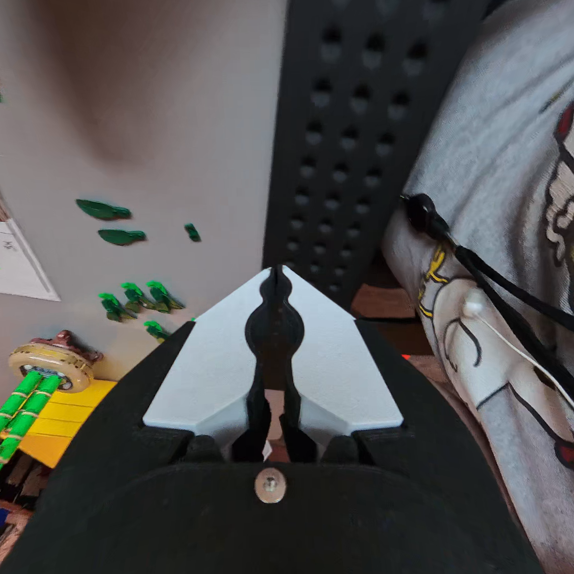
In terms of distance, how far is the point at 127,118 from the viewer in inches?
7.77

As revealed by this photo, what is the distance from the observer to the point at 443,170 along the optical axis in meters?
0.22

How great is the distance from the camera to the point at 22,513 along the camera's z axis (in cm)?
204.6

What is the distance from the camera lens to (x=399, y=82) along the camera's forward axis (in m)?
0.16

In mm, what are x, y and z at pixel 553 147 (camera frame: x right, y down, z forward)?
(146, -76, 157)

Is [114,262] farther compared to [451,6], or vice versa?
[114,262]

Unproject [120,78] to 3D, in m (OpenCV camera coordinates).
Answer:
(-0.110, -0.137, 0.182)

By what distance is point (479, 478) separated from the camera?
0.179ft

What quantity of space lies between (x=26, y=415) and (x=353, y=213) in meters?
0.44

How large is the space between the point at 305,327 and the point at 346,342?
0.048 feet

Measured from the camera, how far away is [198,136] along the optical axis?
20.3cm

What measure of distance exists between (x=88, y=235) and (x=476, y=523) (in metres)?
0.33

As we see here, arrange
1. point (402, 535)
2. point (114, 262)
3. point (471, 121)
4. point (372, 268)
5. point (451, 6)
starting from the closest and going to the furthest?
point (402, 535)
point (451, 6)
point (471, 121)
point (114, 262)
point (372, 268)

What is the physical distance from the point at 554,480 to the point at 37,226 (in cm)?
42.8

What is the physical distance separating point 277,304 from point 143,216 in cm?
15.3

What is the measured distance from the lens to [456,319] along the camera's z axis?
20.6cm

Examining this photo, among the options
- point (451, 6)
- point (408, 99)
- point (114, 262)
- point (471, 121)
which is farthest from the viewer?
point (114, 262)

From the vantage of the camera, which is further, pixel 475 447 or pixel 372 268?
pixel 372 268

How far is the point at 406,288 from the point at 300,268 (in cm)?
11.8

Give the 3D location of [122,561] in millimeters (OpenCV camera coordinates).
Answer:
(-25, 42, 40)

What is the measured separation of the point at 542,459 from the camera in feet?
0.48

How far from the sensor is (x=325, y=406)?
67 millimetres

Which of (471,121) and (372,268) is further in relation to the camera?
(372,268)
